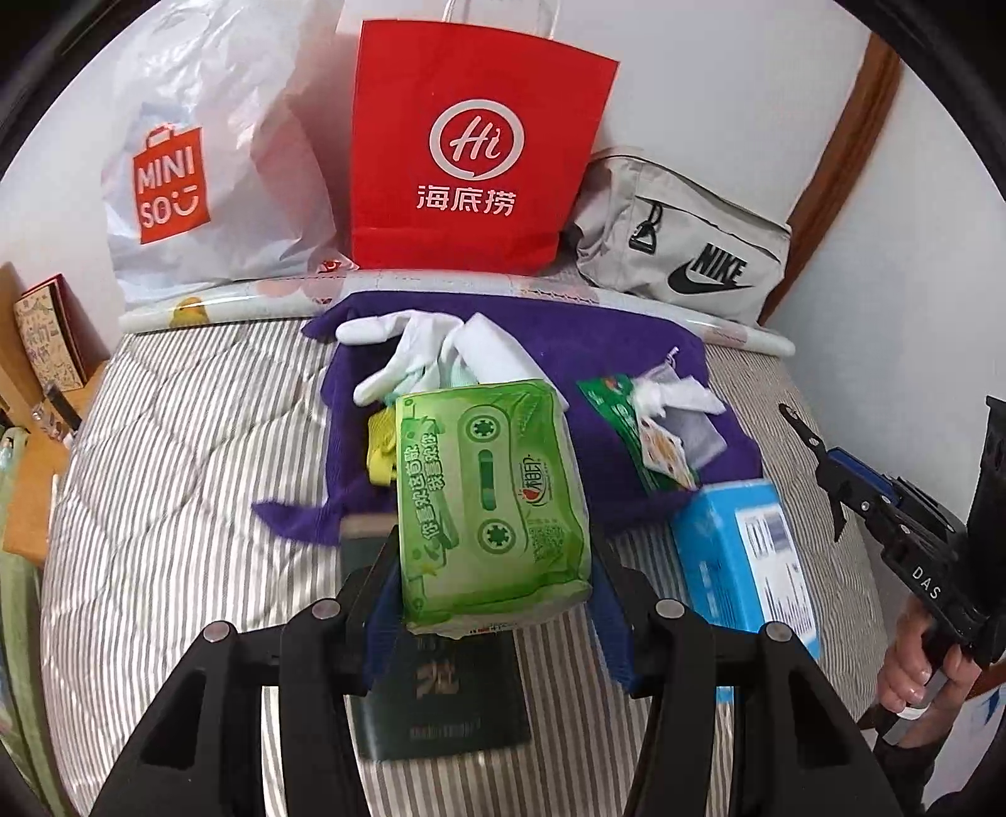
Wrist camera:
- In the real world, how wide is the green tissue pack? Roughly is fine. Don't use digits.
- fifty-two millimetres
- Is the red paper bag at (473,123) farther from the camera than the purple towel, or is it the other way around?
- the purple towel
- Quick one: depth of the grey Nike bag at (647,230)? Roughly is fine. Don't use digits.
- three hundred sixty-eight millimetres
